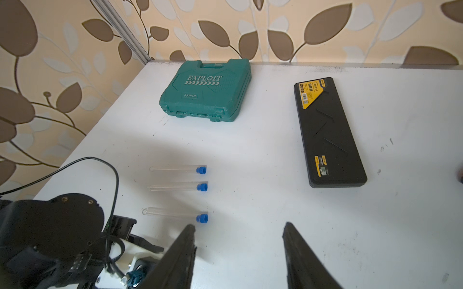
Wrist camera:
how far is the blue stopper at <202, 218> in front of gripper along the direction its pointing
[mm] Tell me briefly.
Roughly 169 mm ahead of the tips.
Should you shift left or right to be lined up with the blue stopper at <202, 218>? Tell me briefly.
Left, as far as I can tell.
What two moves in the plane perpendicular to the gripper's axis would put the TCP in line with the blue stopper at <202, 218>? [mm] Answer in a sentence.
Move the gripper 70 mm to the left and 194 mm down.
